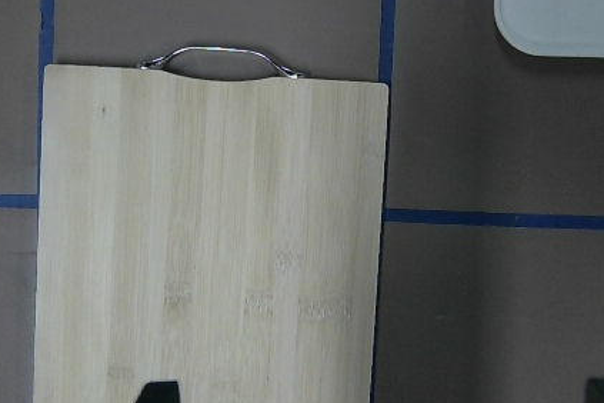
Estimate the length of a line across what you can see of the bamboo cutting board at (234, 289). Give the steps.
Actual size ≈ 24.3 cm
Opposite edges: (38, 280), (376, 296)
Size in the image = √((376 - 38)² + (296 - 280)²) = 338 px
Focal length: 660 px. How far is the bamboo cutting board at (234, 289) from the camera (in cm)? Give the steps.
Distance from the camera = focal length · actual size / size in the image = 660 · 24.3 / 338 = 47.4 cm
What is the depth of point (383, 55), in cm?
47.5
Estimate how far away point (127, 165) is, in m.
0.470
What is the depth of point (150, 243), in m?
0.474
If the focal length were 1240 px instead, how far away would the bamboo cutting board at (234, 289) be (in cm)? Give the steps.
Distance from the camera = focal length · actual size / size in the image = 1240 · 24.3 / 338 = 89.1 cm
